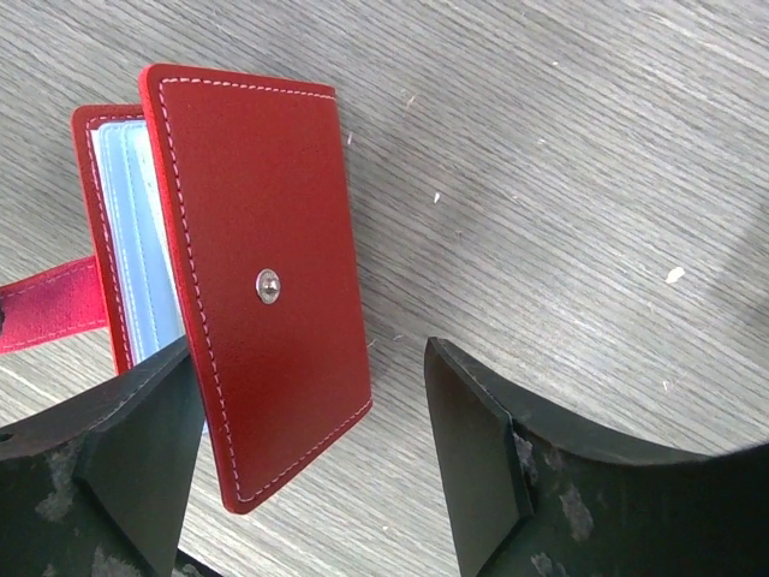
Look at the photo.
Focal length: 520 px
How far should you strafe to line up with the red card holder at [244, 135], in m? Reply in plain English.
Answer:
Measured sideways from the fingers, the position of the red card holder at [244, 135] is 0.016 m left.
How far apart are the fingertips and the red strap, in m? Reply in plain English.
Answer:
Distance from the fingertips to the red strap: 0.070 m.
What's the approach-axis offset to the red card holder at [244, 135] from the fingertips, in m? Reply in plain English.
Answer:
In the gripper's forward direction, the gap from the tips to the red card holder at [244, 135] measures 0.027 m.
